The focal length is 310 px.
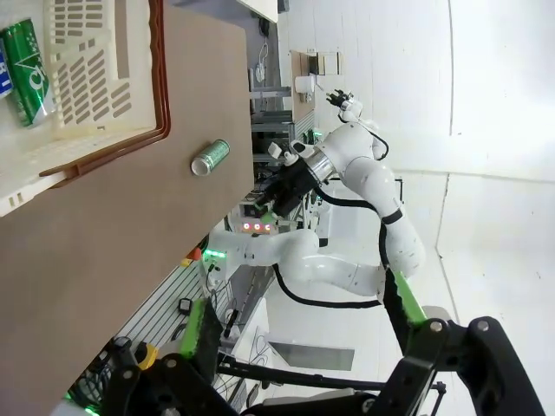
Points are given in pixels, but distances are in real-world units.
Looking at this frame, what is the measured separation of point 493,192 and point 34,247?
17.433 ft

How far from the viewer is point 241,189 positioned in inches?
41.95

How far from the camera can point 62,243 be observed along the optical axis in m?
0.382

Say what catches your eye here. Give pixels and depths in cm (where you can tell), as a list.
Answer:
- blue can (3, 74)
- small can (210, 157): 74.6 cm
- green can (26, 60): 23.9 cm
- basket (103, 96): 30.9 cm

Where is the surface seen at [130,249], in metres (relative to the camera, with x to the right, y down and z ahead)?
(-0.276, 0.066, 0.542)

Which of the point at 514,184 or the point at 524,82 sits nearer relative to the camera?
the point at 524,82

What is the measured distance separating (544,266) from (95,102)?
571.6 centimetres

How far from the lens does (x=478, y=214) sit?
4.330 metres

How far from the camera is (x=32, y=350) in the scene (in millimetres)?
313

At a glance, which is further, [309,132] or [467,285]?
[467,285]

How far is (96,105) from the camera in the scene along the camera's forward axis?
1.034ft

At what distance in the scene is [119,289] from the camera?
510 millimetres

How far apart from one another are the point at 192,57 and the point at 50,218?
0.508 metres

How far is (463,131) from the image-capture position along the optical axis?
154.72 inches

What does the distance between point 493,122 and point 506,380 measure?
4995 mm

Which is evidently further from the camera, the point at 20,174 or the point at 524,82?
the point at 524,82

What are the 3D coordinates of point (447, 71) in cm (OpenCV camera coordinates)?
(240.4, -201.4, 367.3)

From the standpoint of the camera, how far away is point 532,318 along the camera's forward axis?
9.366ft
